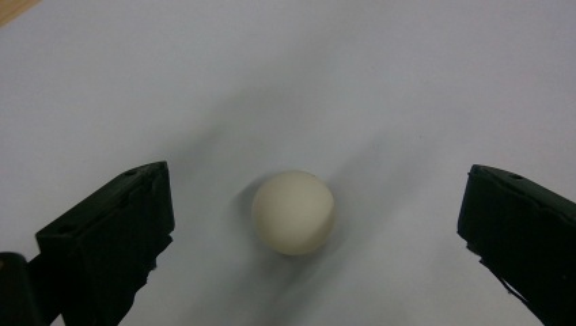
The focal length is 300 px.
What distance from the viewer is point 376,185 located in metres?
0.166

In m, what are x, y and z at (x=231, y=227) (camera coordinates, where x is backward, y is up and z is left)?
(-0.159, -0.035, 0.031)

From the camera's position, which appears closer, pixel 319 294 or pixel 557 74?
pixel 319 294

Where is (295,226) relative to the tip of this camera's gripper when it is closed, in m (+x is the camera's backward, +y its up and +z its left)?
(-0.013, -0.019, 0.006)

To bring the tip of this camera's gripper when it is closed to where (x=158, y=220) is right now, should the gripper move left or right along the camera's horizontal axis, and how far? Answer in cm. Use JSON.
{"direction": "left", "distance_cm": 4.4}

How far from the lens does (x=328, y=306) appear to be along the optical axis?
14.9cm

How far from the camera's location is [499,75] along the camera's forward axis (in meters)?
0.185

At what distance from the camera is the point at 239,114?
0.177m

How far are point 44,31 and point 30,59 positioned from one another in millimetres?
21

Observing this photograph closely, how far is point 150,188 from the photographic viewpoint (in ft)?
0.249

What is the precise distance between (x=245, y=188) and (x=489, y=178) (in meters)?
0.118

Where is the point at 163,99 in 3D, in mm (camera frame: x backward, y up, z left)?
(-180, 39, 76)

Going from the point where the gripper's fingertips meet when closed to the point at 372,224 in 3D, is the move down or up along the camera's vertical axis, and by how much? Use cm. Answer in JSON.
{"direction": "down", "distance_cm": 2.6}

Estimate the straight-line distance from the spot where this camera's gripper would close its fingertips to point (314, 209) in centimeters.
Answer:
2.1

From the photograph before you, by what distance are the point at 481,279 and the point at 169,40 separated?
0.231 meters

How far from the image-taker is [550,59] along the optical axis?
0.618ft

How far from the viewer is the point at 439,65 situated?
0.186 m

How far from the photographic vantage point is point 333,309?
14.9cm

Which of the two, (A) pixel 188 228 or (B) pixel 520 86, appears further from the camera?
(B) pixel 520 86

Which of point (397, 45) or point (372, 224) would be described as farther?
point (397, 45)

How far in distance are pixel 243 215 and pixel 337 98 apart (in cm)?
8.9

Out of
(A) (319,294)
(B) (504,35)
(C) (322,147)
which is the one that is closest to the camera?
(A) (319,294)

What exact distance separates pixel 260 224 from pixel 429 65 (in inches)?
5.78

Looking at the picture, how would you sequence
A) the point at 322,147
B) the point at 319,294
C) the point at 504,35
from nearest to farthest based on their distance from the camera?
the point at 319,294 < the point at 322,147 < the point at 504,35

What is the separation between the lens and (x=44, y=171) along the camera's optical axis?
0.167m

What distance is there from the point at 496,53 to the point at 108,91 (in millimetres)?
248

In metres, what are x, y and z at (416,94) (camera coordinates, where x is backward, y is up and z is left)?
(-0.181, 0.042, -0.079)
